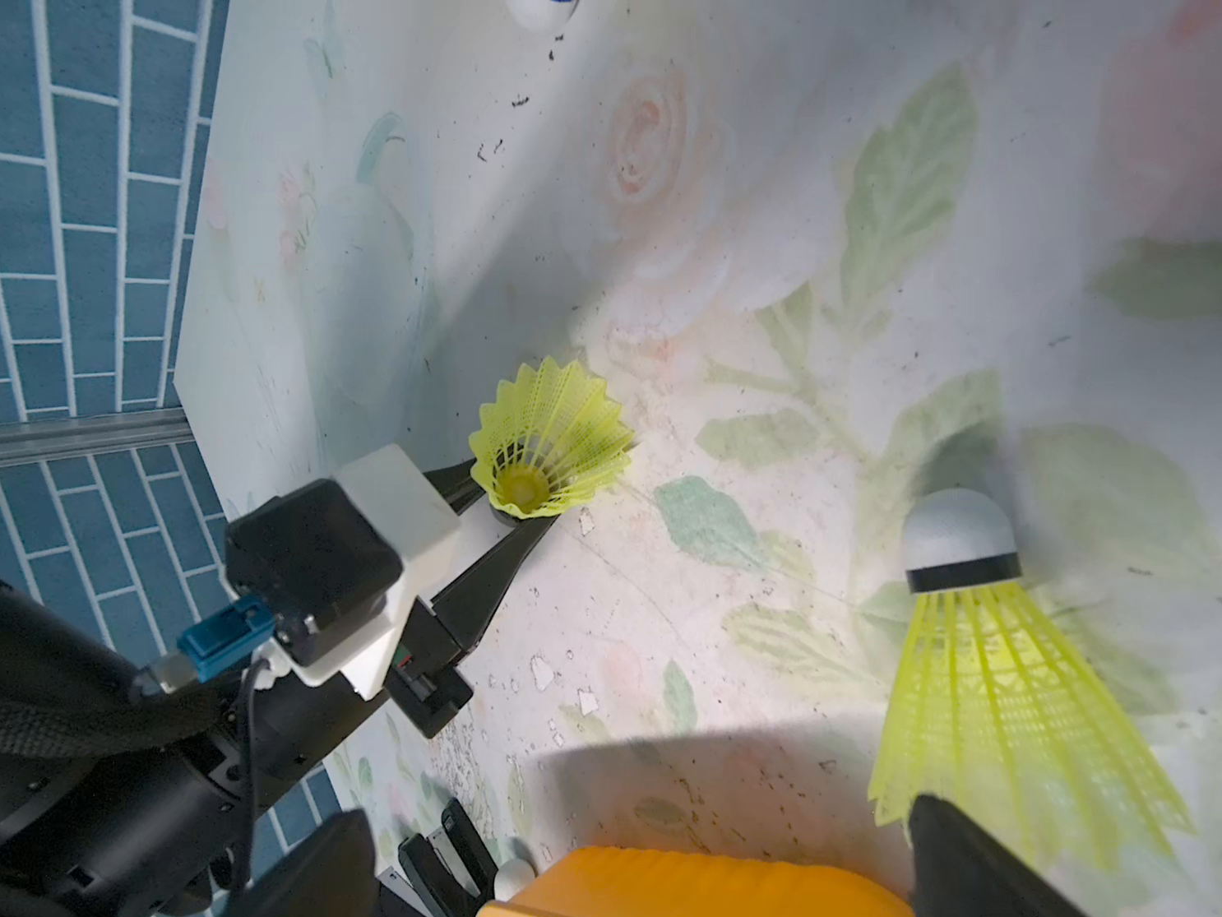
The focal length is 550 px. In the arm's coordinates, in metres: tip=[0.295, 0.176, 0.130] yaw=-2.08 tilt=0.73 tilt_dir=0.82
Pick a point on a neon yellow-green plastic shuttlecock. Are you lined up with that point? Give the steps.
Neon yellow-green plastic shuttlecock: at (553, 437)
Where the gripper would land if lowered vertically: (871, 589)
Error right in the picture ≈ -0.114 m
Error up in the picture ≈ 0.036 m
Picture right, in the arm's axes = (cos(yaw), sin(yaw)) = (cos(-2.08), sin(-2.08)) = (-0.487, -0.873)
Picture up, in the arm's axes = (-sin(yaw), cos(yaw)) = (0.873, -0.487)
Move = error right × picture right + error up × picture up = -0.114 × (-0.487, -0.873) + 0.036 × (0.873, -0.487) = (0.087, 0.082) m
Target = tip + move = (0.295, 0.176) + (0.087, 0.082) = (0.382, 0.258) m
Length of the move = √(0.087² + 0.082²) = 0.120 m
Lined up (within 0.02 m)? 0.120 ≥ 0.02, so no
